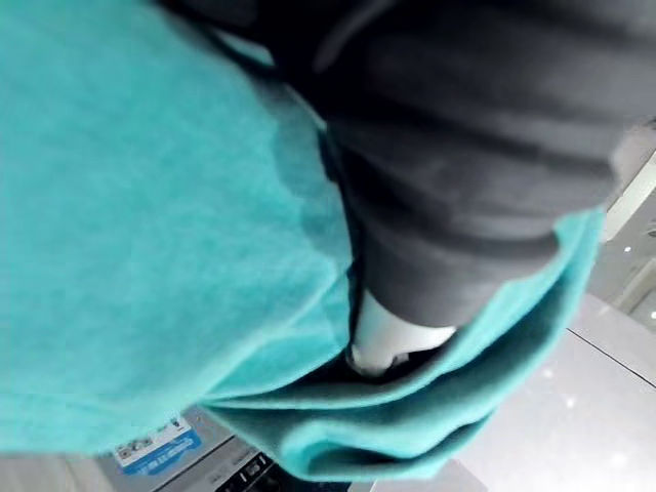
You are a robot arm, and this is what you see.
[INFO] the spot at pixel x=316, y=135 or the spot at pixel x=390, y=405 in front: the spot at pixel x=316, y=135
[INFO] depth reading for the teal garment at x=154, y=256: 5.3 cm
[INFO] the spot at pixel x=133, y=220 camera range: 5.1 cm
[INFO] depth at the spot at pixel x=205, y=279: 5.8 cm
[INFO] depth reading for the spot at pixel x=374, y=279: 6.8 cm
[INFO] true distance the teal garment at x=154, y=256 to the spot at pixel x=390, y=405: 6.8 cm
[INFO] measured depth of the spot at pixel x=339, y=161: 6.5 cm
